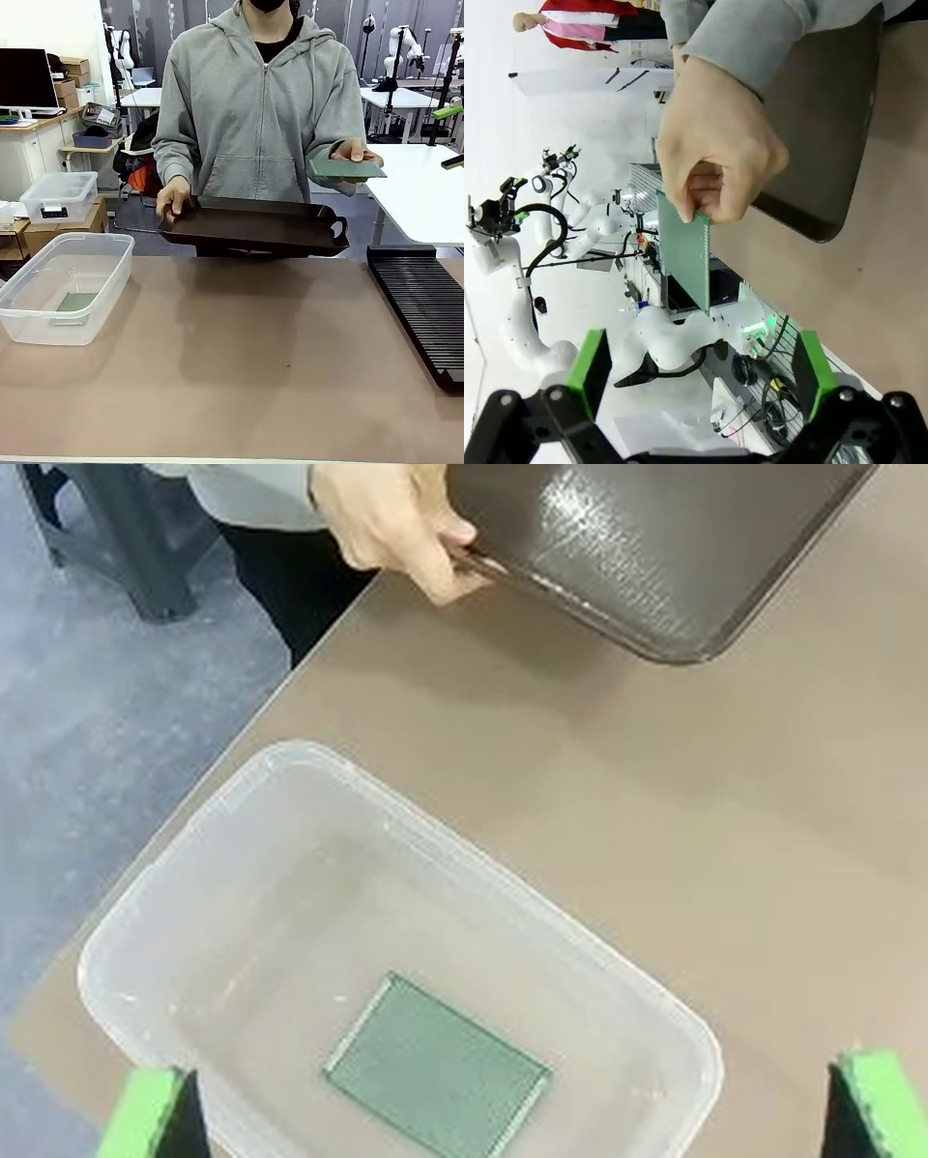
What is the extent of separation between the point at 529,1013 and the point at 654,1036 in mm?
95

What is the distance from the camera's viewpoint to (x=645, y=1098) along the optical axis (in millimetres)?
681

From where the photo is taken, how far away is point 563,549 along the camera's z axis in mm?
638

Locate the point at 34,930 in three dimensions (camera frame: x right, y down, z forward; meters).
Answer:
(-0.651, 0.187, 1.684)

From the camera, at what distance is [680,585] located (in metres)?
0.61

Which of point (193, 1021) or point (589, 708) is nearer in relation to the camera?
point (193, 1021)

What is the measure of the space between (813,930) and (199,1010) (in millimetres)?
390

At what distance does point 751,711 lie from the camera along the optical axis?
77.2 cm

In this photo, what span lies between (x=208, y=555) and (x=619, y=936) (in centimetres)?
140.1

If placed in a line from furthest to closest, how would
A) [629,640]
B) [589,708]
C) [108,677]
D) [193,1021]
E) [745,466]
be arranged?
[108,677], [589,708], [193,1021], [745,466], [629,640]

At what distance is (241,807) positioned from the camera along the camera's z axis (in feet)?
2.20

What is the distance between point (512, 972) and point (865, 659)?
0.33 m

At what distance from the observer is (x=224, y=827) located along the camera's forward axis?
67.1cm

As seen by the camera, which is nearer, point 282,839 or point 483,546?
point 483,546

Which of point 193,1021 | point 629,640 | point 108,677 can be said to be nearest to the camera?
point 629,640

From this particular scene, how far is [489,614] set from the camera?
81.4 centimetres

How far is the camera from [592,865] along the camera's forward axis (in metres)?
0.74

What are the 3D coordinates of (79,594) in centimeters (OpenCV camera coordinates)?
(-66.1, -36.2, 189.8)

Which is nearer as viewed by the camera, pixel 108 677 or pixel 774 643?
pixel 774 643

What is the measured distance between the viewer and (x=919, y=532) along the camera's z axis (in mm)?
813

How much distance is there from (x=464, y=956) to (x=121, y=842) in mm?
1134

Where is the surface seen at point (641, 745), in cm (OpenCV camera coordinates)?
(11.8, -4.2, 76.7)

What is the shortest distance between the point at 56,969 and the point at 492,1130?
0.31m
